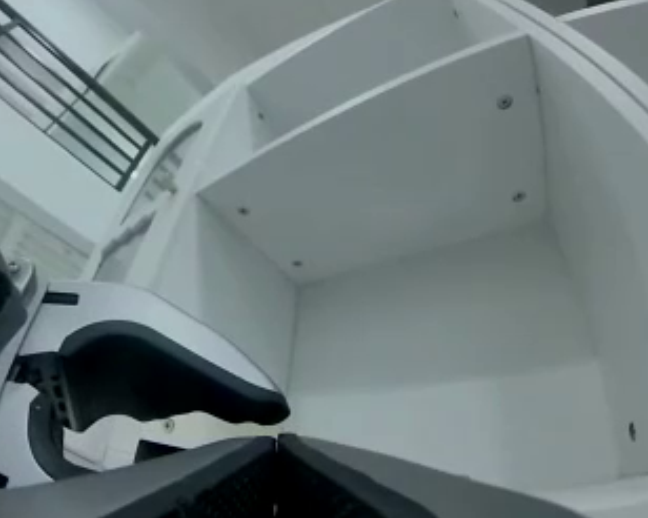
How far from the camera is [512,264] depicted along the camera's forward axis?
1.230 feet

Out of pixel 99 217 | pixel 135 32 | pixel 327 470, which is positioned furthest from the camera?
pixel 135 32

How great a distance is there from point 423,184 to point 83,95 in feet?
10.395

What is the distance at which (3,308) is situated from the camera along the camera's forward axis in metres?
0.074

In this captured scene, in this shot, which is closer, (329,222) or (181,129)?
(329,222)

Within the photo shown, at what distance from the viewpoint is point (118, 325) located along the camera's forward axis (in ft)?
0.360

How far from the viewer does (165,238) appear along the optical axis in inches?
12.87

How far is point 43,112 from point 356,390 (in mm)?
3093

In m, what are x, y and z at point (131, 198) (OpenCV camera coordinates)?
(-0.383, -0.127, 0.565)

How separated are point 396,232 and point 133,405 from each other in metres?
0.369

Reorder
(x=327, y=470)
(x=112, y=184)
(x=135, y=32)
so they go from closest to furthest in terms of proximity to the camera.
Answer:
(x=327, y=470)
(x=112, y=184)
(x=135, y=32)

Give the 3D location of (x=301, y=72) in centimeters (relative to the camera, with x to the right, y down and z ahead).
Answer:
(-3.3, -34.6, 54.8)

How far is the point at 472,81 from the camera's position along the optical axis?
0.263m

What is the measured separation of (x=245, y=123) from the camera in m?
0.540

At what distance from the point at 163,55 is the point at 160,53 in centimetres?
4.2

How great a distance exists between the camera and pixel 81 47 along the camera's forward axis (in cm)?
221.2

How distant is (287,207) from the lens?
39.9 centimetres

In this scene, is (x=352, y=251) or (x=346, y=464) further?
(x=352, y=251)

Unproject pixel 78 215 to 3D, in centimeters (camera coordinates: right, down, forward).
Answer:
(-156.4, -30.3, 168.6)

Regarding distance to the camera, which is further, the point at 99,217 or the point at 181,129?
the point at 99,217

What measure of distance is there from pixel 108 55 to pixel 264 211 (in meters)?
3.595

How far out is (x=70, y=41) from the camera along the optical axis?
6.896 ft

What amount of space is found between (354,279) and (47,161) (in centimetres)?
221.5
